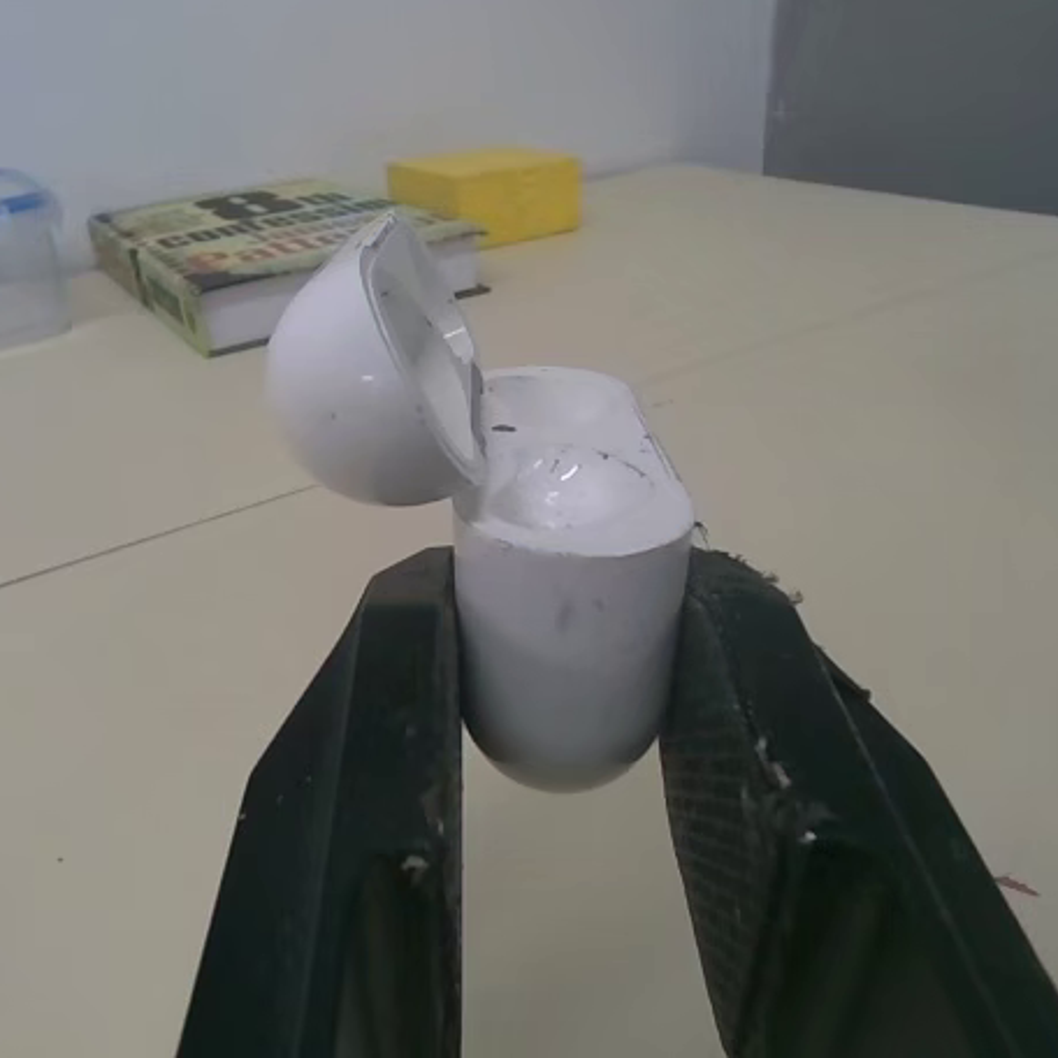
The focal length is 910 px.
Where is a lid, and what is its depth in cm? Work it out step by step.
Location: (374, 374)
Opposite edges: (320, 269), (436, 499)
Apparent size = √((436 − 320)² + (499 − 269)²) = 258 px
Real size ≈ 2.1 cm
Distance from the camera = focal length × real size ÷ apparent size = 910 × 2.1 ÷ 258 = 7.4 cm
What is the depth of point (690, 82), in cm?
80.6
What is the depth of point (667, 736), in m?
0.083
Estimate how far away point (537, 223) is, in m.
0.601
